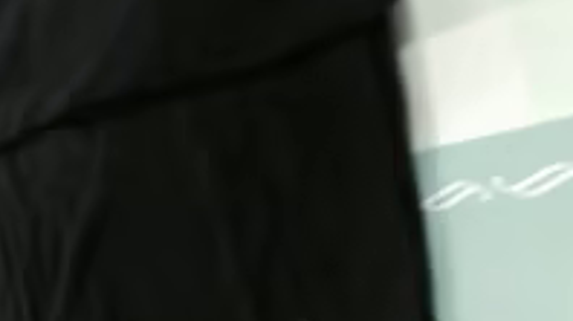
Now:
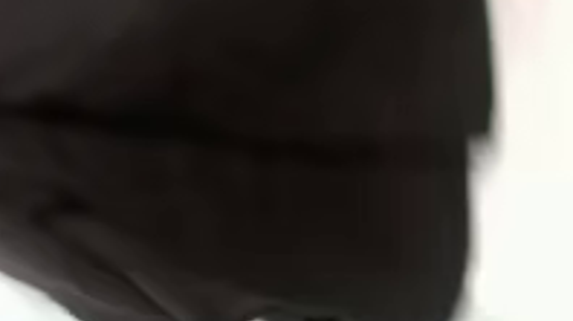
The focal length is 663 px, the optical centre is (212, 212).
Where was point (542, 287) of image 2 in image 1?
[483, 109]
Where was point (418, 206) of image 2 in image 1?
[375, 75]
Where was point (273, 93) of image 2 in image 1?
[253, 19]
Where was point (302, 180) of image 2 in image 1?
[284, 88]
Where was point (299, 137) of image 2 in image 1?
[277, 49]
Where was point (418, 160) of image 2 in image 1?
[369, 32]
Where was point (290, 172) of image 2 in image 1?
[274, 83]
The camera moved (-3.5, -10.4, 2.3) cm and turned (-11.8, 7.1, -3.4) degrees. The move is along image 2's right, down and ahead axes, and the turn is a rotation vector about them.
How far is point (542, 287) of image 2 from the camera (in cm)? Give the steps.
Same point in image 1: (483, 109)
Lens distortion: small
With the camera's turn undone = (483, 109) rotated by (11.8, -7.1, 3.4) degrees = (412, -15)
Parallax in y = -15 - 287 = -302 px
Pixels from centre = -15 - 212 = -227 px
Depth = (focal length · move down - pixels from centre · move ahead) / parallax = (663 · (-10.4) - (-227) · 2.3) / (-302) = (-6895.2 - (-522.1)) / (-302) = -6373.1 / (-302) = 21.1 cm
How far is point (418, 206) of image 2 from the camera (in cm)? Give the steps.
Same point in image 1: (375, 75)
Lens distortion: small
With the camera's turn undone = (375, 75) rotated by (11.8, -7.1, 3.4) degrees = (310, -62)
Parallax in y = -62 - 206 = -268 px
Pixels from centre = -62 - 212 = -274 px
Depth = (focal length · move down - pixels from centre · move ahead) / parallax = (663 · (-10.4) - (-274) · 2.3) / (-268) = (-6895.2 - (-630.2)) / (-268) = -6265 / (-268) = 23.4 cm
